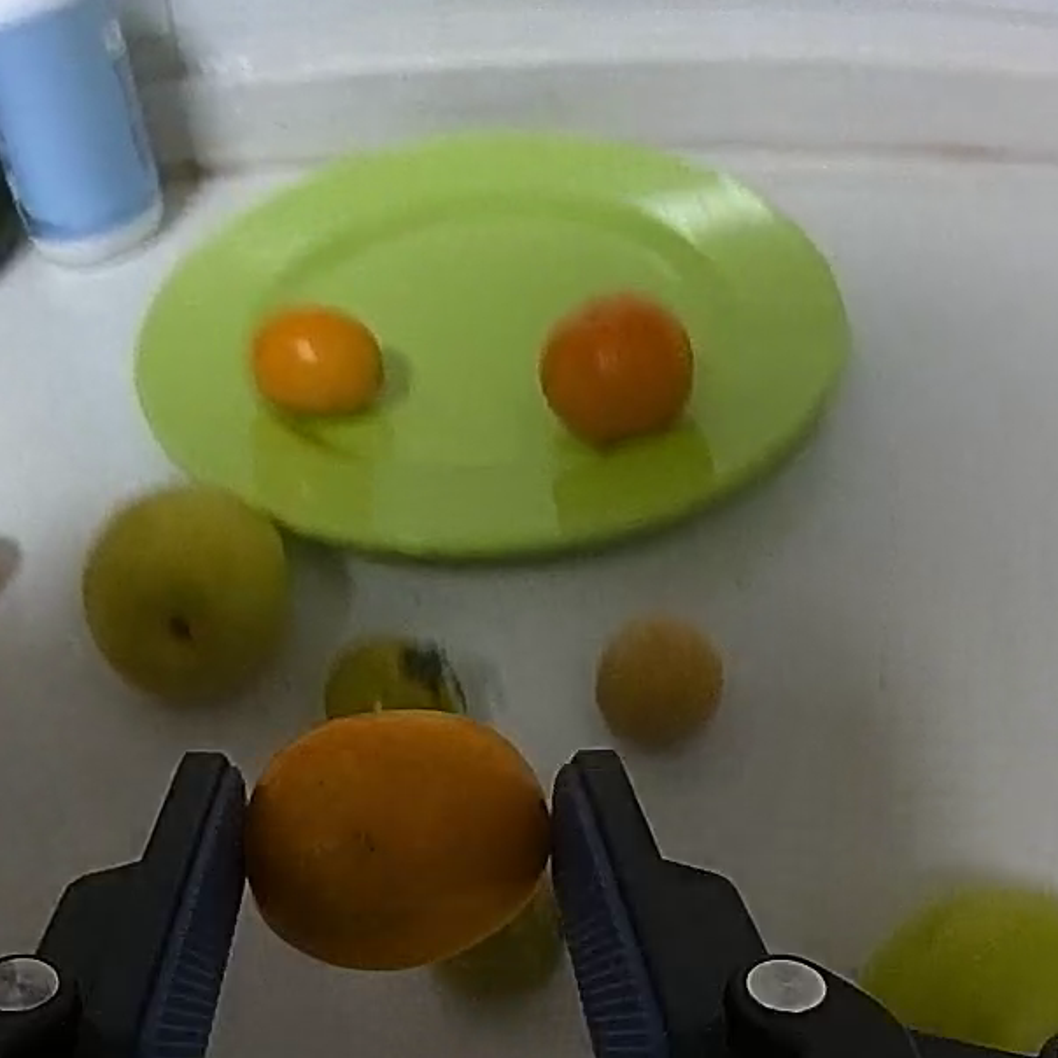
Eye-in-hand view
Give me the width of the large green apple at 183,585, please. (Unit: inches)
1.9 inches.
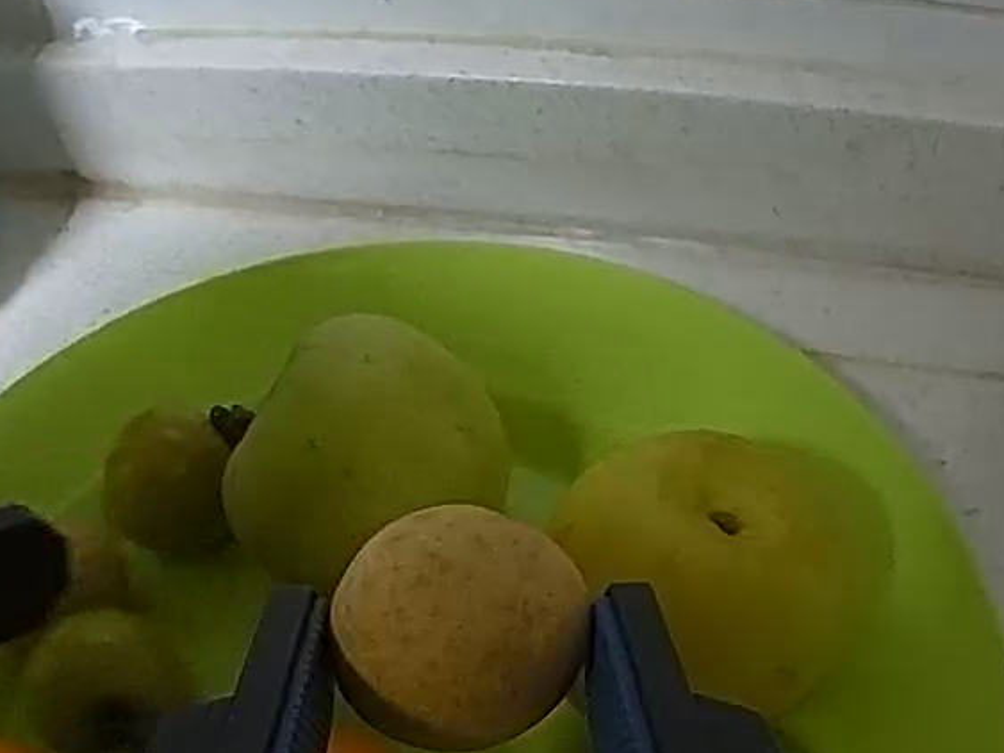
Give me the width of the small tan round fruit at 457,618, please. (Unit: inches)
1.1 inches.
